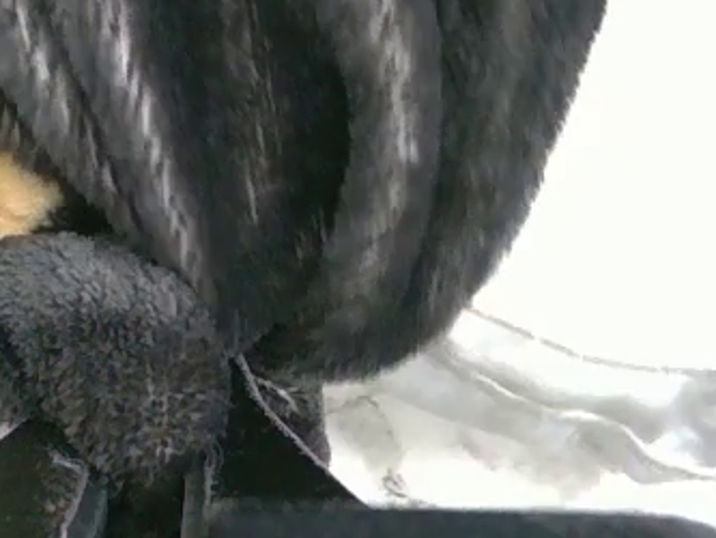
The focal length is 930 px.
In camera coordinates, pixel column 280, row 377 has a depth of 0.116 metres.
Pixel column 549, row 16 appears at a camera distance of 0.103 metres.
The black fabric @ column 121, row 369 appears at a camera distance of 0.093 metres.
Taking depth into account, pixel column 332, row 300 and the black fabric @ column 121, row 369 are 0.026 metres apart.
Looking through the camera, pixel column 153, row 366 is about 0.094 metres away.
